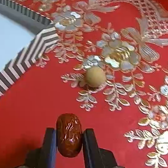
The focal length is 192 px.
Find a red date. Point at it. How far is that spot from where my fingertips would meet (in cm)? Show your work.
Where the fingertips would meet: at (68, 136), depth ≈ 12.9 cm
Red date: at (69, 135), depth ≈ 11.5 cm
Ahead = object depth - fingertip depth = 11.5 - 12.9 = -1.4 cm
Right of the fingertips ≈ 0.0 cm
Down from the fingertips ≈ -0.5 cm
Total distance = √(ahead² + right² + down²) = √((-1.4)² + 0.0² + (-0.5)²) = 1.5 cm
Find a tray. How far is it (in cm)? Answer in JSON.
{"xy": [20, 59], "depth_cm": 24.0}
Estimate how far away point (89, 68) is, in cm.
22.0
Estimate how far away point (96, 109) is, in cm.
21.4
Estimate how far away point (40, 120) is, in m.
0.22
